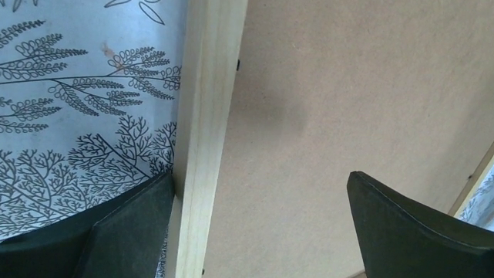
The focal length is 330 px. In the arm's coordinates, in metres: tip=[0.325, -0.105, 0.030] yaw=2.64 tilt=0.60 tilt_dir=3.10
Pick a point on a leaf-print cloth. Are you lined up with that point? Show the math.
Leaf-print cloth: pixel (62, 14)
Going straight down, the gripper lands at: (245, 156)
Offset right in the picture ≈ -0.056 m
Offset up in the picture ≈ 0.073 m
Picture right, in the arm's axes = (cos(yaw), sin(yaw)) = (cos(2.64), sin(2.64)) = (-0.877, 0.481)
Picture up, in the arm's axes = (-sin(yaw), cos(yaw)) = (-0.481, -0.877)
Move = offset right × picture right + offset up × picture up = -0.056 × (-0.877, 0.481) + 0.073 × (-0.481, -0.877) = (0.014, -0.091) m
Target = tip + move = (0.325, -0.105) + (0.014, -0.091) = (0.339, -0.196) m
Length of the move = √(0.014² + (-0.091)²) = 0.092 m
Lined up (within 0.02 m)? 0.092 ≥ 0.02, so no
